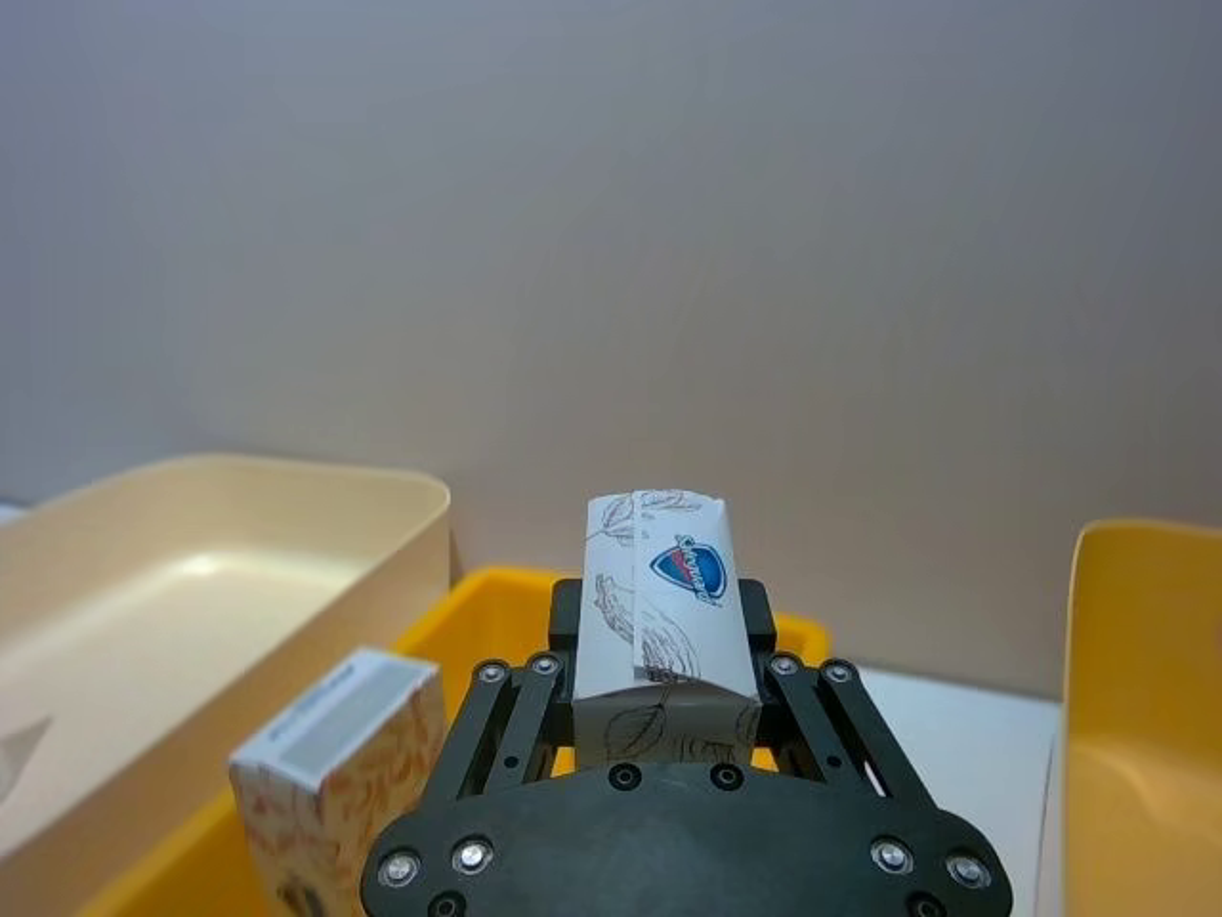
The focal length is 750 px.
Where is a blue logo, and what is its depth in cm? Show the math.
Location: (690, 564)
Edge pixels: (665, 550), (725, 584)
Apparent size = √((725 - 665)² + (584 - 550)²) = 69 px
Physical size ≈ 1.4 cm
Depth = focal length × physical size / apparent size = 750 × 1.4 / 69 = 15.2 cm
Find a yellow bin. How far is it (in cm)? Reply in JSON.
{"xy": [197, 874], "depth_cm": 22.7}
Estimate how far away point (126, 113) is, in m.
0.482
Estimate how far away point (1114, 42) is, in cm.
29.8
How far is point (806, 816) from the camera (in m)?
0.108
